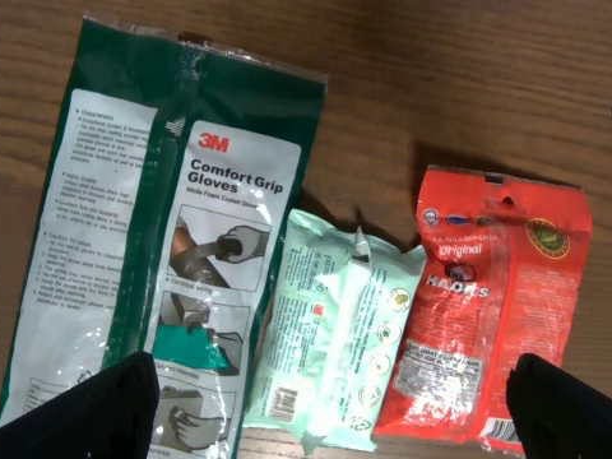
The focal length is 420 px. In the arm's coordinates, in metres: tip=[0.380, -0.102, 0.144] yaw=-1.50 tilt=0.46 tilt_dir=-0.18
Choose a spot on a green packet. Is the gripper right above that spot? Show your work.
Green packet: pixel (348, 278)
Going straight down, the gripper lands at: (299, 289)
Gap right in the image ~ 0.027 m
Gap up in the image ~ 0.006 m
Image right, in the arm's axes = (cos(yaw), sin(yaw)) = (cos(-1.50), sin(-1.50)) = (0.071, -0.997)
Image up, in the arm's axes = (-sin(yaw), cos(yaw)) = (0.997, 0.071)
Move = gap right * image right + gap up * image up = 0.027 * (0.071, -0.997) + 0.006 * (0.997, 0.071) = (0.008, -0.026) m
New position = tip + move = (0.380, -0.102) + (0.008, -0.026) = (0.388, -0.128) m
Length of the move = sqrt(0.008**2 + (-0.026)**2) = 0.027 m
Lined up (within 0.02 m)? 0.027 >= 0.02, so no
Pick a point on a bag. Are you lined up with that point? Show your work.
Bag: pixel (190, 116)
Going straight down, the gripper lands at: (299, 289)
Gap right in the image ~ -0.060 m
Gap up in the image ~ 0.093 m
Image right, in the arm's axes = (cos(yaw), sin(yaw)) = (cos(-1.50), sin(-1.50)) = (0.071, -0.997)
Image up, in the arm's axes = (-sin(yaw), cos(yaw)) = (0.997, 0.071)
Move = gap right * image right + gap up * image up = -0.060 * (0.071, -0.997) + 0.093 * (0.997, 0.071) = (0.088, 0.066) m
New position = tip + move = (0.380, -0.102) + (0.088, 0.066) = (0.468, -0.036) m
Length of the move = sqrt(0.088**2 + 0.066**2) = 0.110 m
Lined up (within 0.02 m)? 0.110 >= 0.02, so no
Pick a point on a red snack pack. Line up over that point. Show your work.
Red snack pack: pixel (504, 225)
Going straight down, the gripper lands at: (299, 289)
Gap right in the image ~ 0.114 m
Gap up in the image ~ 0.035 m
Image right, in the arm's axes = (cos(yaw), sin(yaw)) = (cos(-1.50), sin(-1.50)) = (0.071, -0.997)
Image up, in the arm's axes = (-sin(yaw), cos(yaw)) = (0.997, 0.071)
Move = gap right * image right + gap up * image up = 0.114 * (0.071, -0.997) + 0.035 * (0.997, 0.071) = (0.043, -0.111) m
New position = tip + move = (0.380, -0.102) + (0.043, -0.111) = (0.423, -0.213) m
Length of the move = sqrt(0.043**2 + (-0.111)**2) = 0.119 m
Lined up before the move (within 0.02 m)? 0.119 >= 0.02, so no
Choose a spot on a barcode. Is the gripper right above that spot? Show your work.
Barcode: pixel (283, 402)
Going straight down, the gripper lands at: (299, 289)
Gap right in the image ~ -0.009 m
Gap up in the image ~ -0.064 m
Image right, in the arm's axes = (cos(yaw), sin(yaw)) = (cos(-1.50), sin(-1.50)) = (0.071, -0.997)
Image up, in the arm's axes = (-sin(yaw), cos(yaw)) = (0.997, 0.071)
Move = gap right * image right + gap up * image up = -0.009 * (0.071, -0.997) + (-0.064) * (0.997, 0.071) = (-0.064, 0.004) m
New position = tip + move = (0.380, -0.102) + (-0.064, 0.004) = (0.316, -0.098) m
Length of the move = sqrt((-0.064)**2 + 0.004**2) = 0.064 m
Lined up (within 0.02 m)? 0.064 >= 0.02, so no
